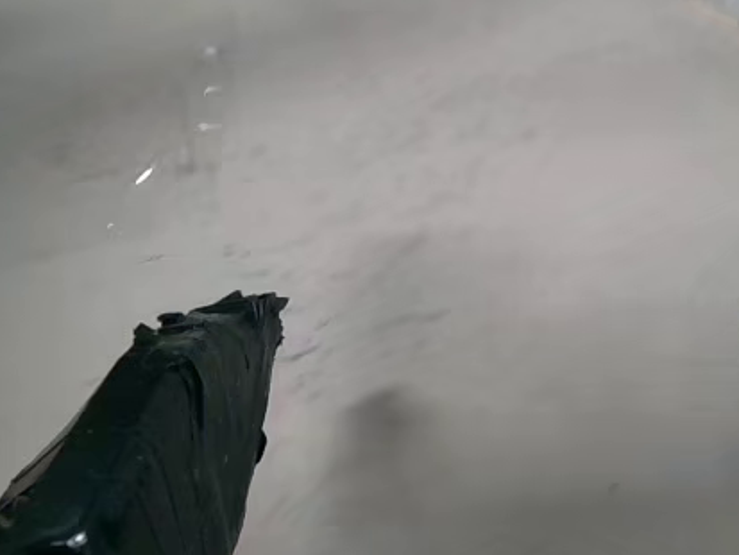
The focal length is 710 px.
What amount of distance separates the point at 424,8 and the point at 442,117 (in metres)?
0.03

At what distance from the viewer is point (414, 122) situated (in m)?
0.14

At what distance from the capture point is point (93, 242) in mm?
152

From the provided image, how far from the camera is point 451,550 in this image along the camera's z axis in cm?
10.4

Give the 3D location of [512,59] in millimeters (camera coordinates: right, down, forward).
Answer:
(30, -46, 145)

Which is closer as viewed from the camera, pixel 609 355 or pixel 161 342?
pixel 161 342

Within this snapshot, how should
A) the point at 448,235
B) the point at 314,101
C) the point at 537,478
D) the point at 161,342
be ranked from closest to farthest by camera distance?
the point at 161,342, the point at 537,478, the point at 448,235, the point at 314,101

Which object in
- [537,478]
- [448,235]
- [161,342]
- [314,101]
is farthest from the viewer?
[314,101]

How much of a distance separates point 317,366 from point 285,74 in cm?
7.1

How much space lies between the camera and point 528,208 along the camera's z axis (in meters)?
0.13

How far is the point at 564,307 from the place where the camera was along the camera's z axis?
11.7 centimetres

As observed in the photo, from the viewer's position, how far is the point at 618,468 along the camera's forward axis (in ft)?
0.33

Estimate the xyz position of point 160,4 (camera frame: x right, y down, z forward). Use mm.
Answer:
(-52, -68, 181)

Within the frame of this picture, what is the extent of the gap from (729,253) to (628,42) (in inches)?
2.02

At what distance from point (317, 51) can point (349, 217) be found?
4.6 cm

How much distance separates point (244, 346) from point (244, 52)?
98 millimetres

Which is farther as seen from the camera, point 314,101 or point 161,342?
point 314,101

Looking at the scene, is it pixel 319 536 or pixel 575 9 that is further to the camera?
pixel 575 9

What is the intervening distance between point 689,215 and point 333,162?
70 millimetres

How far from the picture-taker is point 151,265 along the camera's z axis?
14.6 centimetres

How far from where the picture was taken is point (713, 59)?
0.427 ft

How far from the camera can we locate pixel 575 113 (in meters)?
0.14

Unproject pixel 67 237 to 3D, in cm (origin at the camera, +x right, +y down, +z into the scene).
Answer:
(-6.3, -0.9, 15.5)
